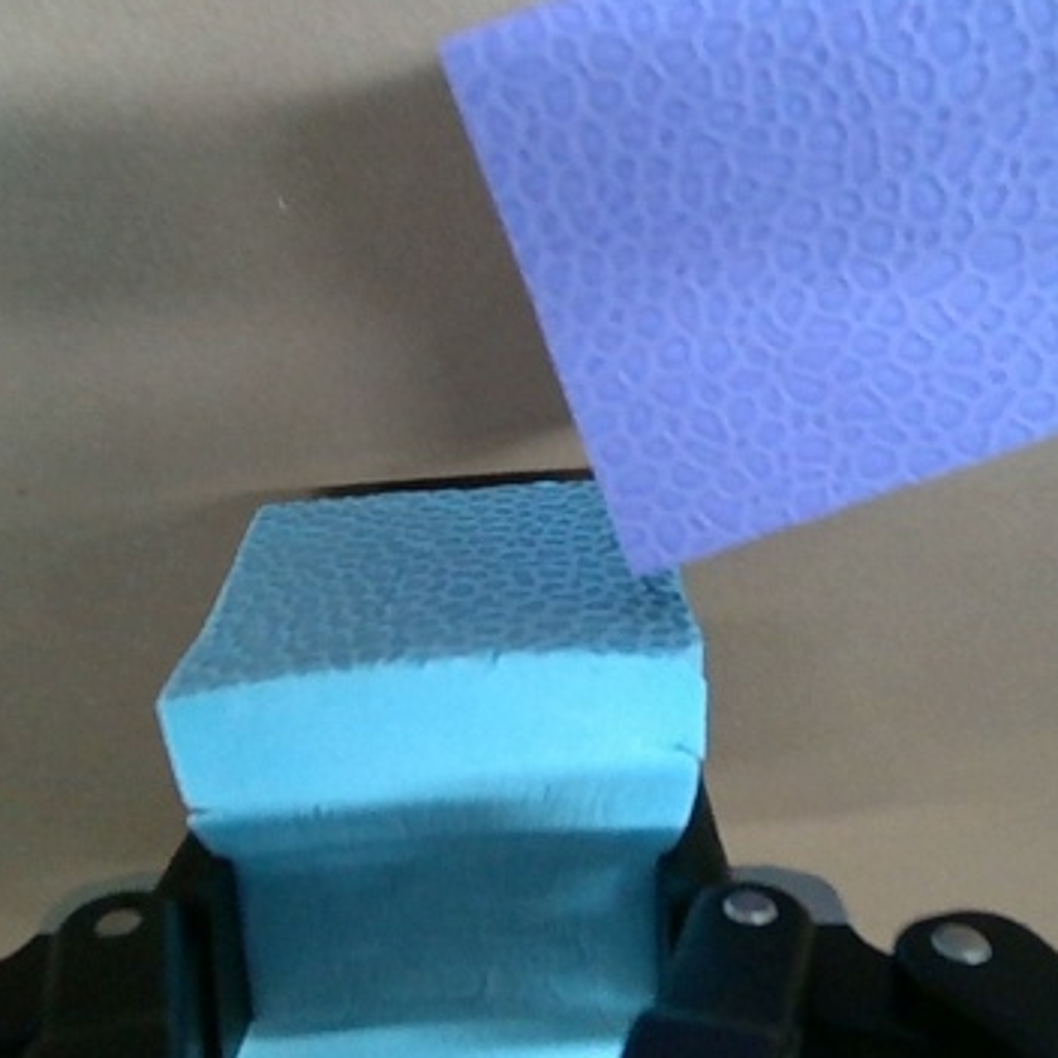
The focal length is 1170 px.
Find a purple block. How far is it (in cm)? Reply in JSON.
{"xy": [798, 169], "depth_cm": 10.8}
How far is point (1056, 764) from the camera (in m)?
0.201
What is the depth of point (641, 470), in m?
0.116
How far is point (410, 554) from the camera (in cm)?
14.3
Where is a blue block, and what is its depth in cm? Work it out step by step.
Position in the image: (431, 710)
Edge pixels: (184, 799), (692, 799)
Span in the image = 692 - 184 = 508 px
Real span ≈ 5.4 cm
Depth = focal length × real span / span in the image = 1170 × 5.4 / 508 = 12.4 cm
